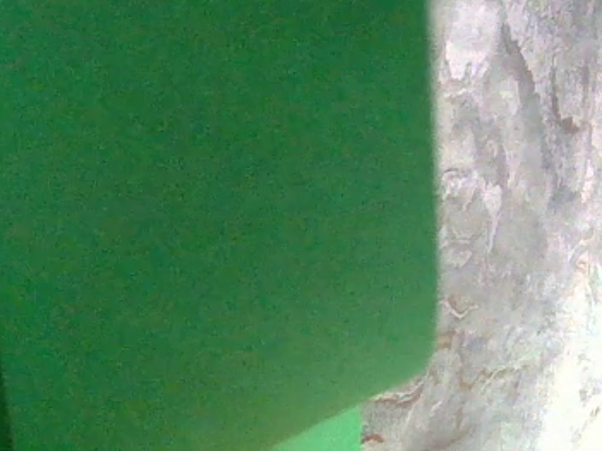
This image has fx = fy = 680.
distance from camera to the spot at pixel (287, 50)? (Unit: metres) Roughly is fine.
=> 0.08m.
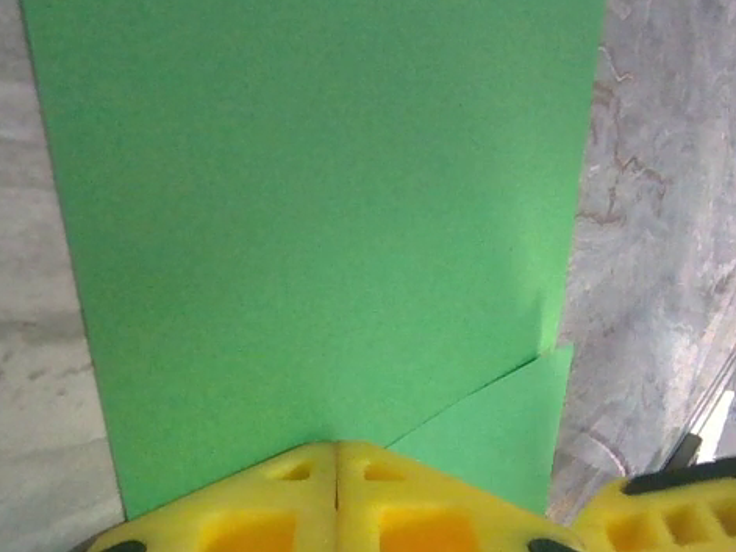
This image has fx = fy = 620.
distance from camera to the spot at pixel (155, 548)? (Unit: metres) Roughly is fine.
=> 0.06m.
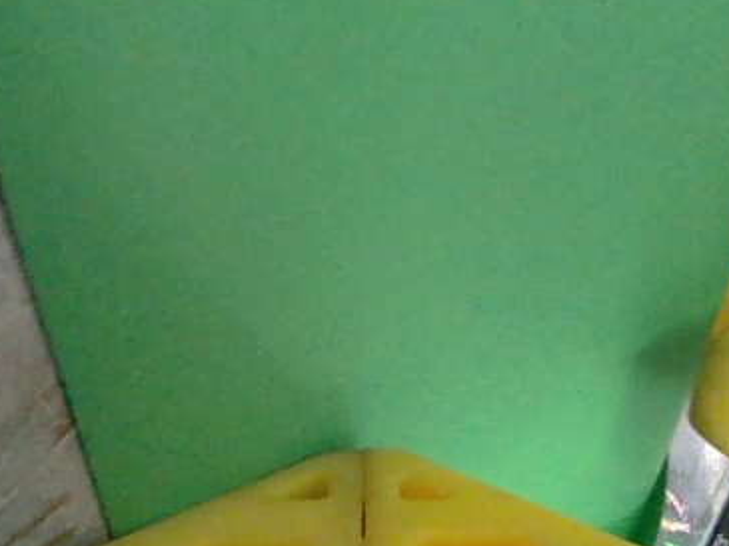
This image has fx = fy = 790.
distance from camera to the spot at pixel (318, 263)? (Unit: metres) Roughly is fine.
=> 0.08m.
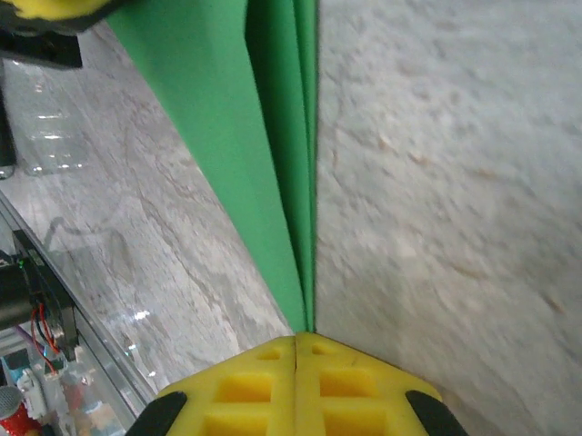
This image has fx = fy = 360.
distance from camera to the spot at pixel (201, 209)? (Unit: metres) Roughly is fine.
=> 0.12m.
